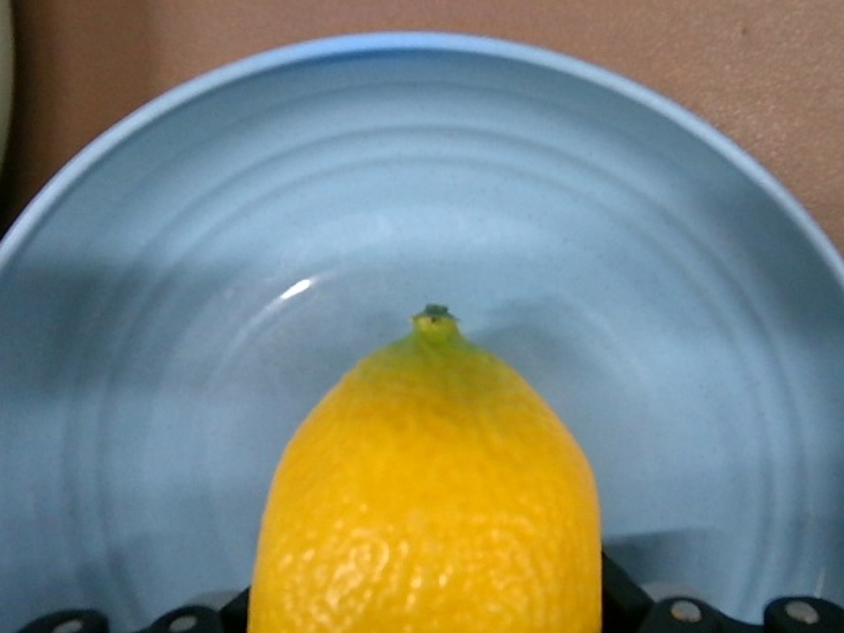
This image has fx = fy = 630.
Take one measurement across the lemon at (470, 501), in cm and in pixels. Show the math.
Physical span ≈ 5.5 cm
Endpoints: (267, 501), (597, 501)
Apparent span = 597 − 267 = 330 px
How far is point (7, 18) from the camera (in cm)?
12.1
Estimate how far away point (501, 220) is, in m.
0.13
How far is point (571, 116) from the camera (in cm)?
11.7
